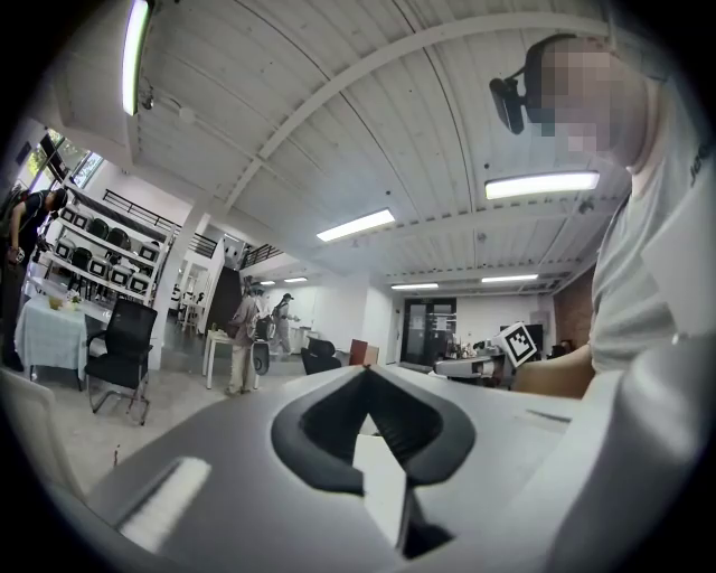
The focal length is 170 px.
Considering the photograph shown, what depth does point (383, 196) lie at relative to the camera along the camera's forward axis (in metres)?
2.090

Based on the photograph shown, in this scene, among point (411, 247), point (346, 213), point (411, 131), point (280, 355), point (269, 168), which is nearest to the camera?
point (411, 131)

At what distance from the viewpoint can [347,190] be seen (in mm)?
2082

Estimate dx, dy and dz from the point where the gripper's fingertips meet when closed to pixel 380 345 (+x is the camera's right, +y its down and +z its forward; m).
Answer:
(0.616, 1.756, 4.575)

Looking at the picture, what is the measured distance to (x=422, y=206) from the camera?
2131 millimetres

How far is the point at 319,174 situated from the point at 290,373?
400.5cm

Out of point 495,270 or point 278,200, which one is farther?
point 495,270

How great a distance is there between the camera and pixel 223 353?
265.1 centimetres

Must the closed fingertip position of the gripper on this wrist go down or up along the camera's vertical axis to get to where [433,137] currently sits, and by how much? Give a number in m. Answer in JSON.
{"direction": "up", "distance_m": 1.431}

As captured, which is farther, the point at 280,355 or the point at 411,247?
the point at 280,355

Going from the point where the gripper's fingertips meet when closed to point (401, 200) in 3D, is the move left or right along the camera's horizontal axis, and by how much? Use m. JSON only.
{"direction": "right", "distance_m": 0.557}

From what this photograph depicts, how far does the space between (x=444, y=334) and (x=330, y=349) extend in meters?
4.578

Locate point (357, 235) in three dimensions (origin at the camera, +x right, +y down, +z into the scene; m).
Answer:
(-0.040, -0.913, 3.119)

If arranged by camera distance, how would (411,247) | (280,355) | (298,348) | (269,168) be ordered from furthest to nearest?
(298,348), (280,355), (411,247), (269,168)

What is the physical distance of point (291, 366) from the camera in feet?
11.726

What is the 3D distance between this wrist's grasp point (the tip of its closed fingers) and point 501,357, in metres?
0.303

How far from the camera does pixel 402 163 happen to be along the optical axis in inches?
61.71

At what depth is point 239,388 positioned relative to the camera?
1867 mm

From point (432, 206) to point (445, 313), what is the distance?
155.48 inches

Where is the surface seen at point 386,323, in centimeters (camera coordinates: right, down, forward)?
(82.0, 123.9, 496.4)

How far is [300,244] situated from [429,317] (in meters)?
4.475

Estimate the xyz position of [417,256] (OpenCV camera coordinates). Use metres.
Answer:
(1.293, -0.589, 3.574)

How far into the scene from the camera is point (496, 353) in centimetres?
25.5

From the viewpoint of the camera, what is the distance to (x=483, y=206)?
1.845 meters

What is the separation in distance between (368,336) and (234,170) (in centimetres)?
434.5

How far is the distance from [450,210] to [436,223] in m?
0.271

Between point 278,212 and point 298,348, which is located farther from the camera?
point 298,348
